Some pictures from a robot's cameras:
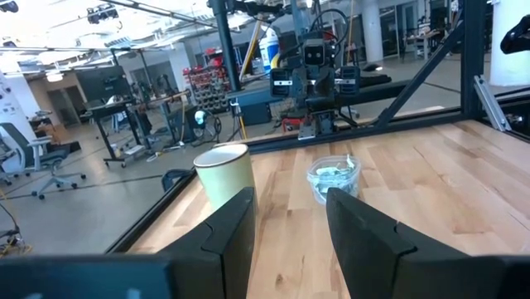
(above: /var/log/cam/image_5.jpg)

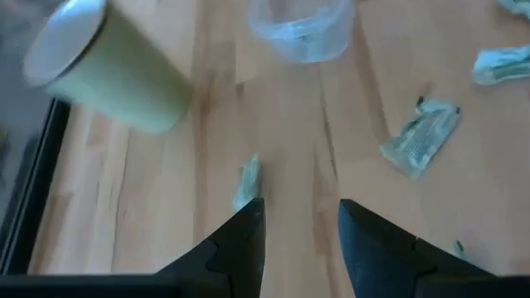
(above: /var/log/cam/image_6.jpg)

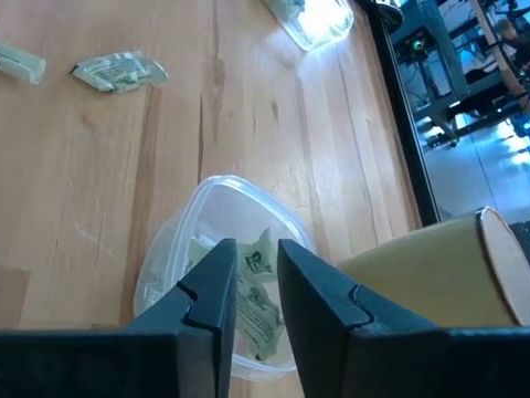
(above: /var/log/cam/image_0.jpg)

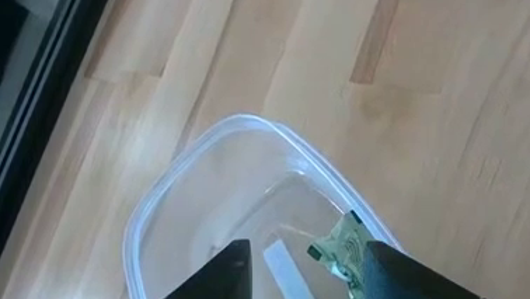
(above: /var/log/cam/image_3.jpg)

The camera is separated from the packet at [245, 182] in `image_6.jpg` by 0.25 m.
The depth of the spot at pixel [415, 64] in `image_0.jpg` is 3.57 m.
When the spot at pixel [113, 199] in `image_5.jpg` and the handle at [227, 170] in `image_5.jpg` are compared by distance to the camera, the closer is the handle at [227, 170] in `image_5.jpg`.
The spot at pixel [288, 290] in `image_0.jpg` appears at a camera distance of 0.10 m.
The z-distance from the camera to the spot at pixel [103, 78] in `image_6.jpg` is 0.25 m.
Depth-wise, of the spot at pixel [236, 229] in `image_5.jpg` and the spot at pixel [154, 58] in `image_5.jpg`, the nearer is the spot at pixel [236, 229] in `image_5.jpg`.
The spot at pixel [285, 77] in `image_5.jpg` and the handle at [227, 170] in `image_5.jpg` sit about 0.24 m from each other.
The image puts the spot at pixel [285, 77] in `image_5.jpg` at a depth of 0.53 m.
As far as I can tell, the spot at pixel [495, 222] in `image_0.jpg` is 0.27 m from the camera.
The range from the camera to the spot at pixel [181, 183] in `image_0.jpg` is 0.23 m.
